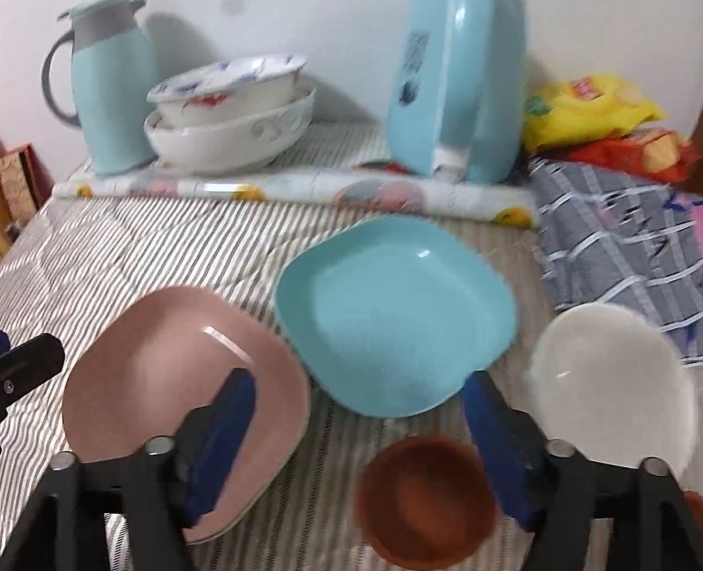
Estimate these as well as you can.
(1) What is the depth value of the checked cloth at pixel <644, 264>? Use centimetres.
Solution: 23.0 cm
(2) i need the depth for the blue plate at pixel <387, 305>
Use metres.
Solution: 0.255 m
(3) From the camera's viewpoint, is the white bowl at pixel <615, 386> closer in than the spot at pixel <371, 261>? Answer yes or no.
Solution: yes
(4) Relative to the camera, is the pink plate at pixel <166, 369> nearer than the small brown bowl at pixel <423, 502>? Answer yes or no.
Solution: no
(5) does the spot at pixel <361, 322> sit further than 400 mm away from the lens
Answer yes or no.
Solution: no
